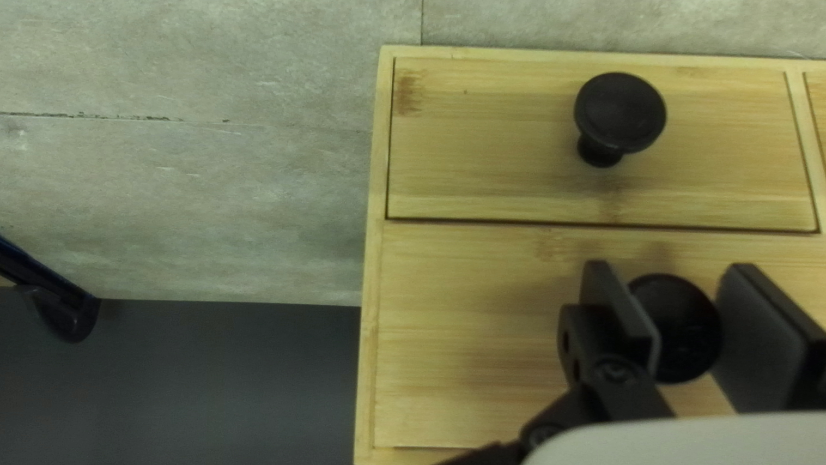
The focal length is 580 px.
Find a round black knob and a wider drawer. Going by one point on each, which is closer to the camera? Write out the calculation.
Round black knob: pixel (618, 108), depth: about 18.9 cm
Wider drawer: pixel (487, 165), depth: about 21.0 cm
Depths: 18.9 < 21.0
Closer: round black knob
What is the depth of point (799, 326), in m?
0.123
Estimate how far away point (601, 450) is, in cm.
7.7
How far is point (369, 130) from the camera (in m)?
0.294
